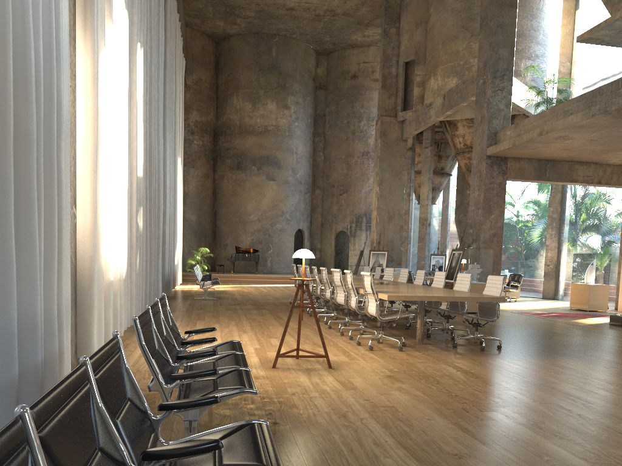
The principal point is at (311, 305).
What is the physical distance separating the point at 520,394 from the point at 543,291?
50.1 feet

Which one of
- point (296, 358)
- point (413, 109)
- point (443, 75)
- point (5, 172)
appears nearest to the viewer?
point (5, 172)

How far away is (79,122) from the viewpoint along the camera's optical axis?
17.5 ft

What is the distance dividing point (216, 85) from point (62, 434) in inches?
1091

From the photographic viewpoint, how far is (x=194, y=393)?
325 centimetres

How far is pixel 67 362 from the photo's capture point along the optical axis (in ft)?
14.9

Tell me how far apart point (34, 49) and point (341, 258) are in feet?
79.2

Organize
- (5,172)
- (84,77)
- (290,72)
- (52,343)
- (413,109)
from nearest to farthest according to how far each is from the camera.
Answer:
(5,172) < (52,343) < (84,77) < (413,109) < (290,72)

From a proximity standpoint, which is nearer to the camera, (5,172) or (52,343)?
(5,172)

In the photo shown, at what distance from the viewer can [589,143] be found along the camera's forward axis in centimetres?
1156

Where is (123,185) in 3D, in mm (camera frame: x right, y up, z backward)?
(-2404, 1530, -6849)

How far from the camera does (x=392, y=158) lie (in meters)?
19.9

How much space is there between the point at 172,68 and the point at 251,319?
8.67 metres

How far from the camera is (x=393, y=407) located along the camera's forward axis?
4.34 meters

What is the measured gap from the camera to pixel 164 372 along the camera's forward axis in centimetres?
322

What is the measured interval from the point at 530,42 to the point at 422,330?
12768 mm

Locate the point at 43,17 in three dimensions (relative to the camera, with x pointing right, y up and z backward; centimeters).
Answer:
(-185, 199, -370)

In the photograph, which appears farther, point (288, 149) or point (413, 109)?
point (288, 149)

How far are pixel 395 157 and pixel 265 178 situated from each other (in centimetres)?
772

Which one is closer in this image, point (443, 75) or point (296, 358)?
point (296, 358)

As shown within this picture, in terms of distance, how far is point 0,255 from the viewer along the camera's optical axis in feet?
10.0

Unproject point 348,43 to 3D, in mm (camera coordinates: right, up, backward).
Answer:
(1803, 12643, -25758)

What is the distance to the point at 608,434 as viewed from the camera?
12.5 feet
